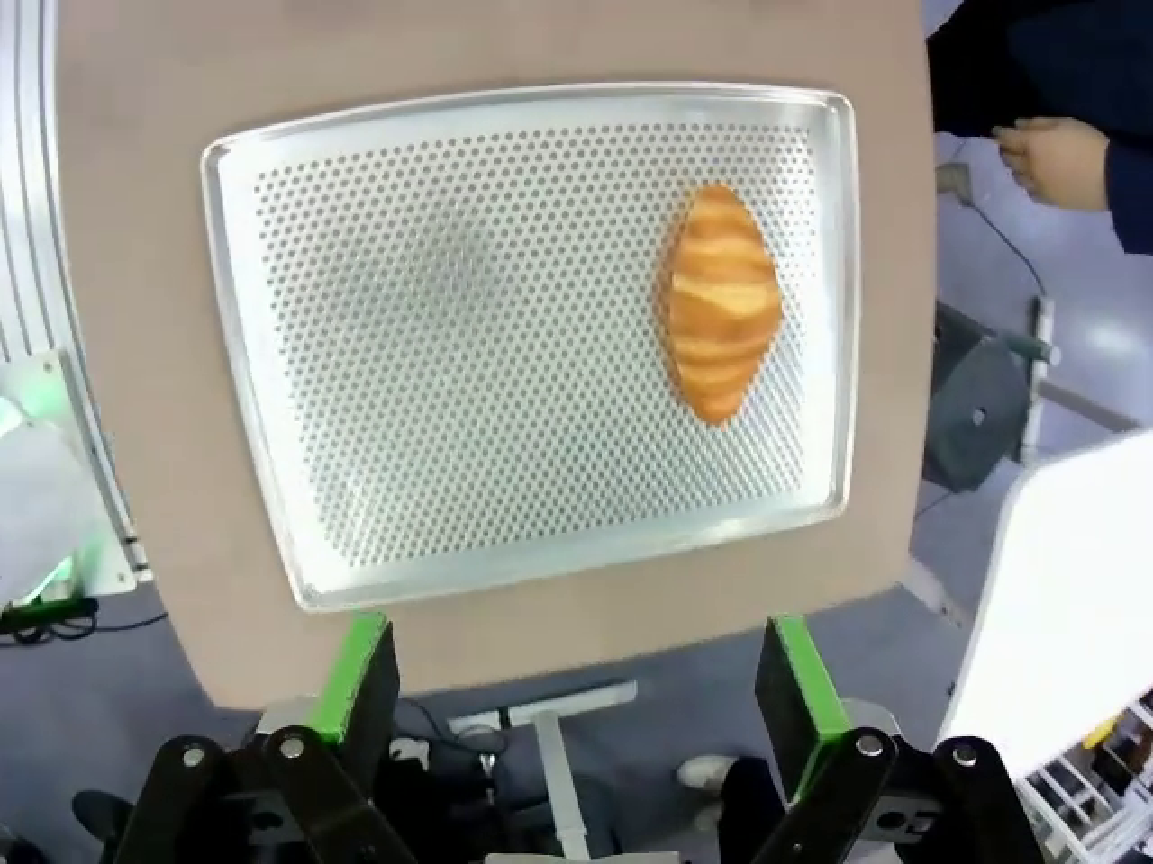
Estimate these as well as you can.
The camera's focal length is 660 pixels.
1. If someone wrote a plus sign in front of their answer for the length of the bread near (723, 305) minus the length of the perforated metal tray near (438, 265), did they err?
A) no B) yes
B
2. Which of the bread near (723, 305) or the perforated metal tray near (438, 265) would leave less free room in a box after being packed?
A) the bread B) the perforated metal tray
B
